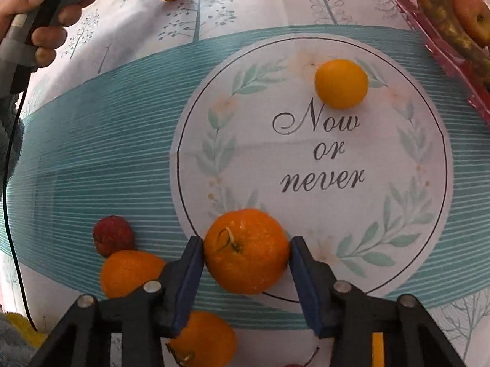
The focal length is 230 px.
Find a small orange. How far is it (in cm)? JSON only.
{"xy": [246, 248], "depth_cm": 10.2}
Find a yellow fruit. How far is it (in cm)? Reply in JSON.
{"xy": [341, 83], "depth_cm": 12.0}
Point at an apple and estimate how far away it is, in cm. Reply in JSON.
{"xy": [112, 234], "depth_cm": 13.4}
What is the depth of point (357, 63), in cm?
14.7
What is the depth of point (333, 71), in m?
0.121
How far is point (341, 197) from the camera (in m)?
0.132
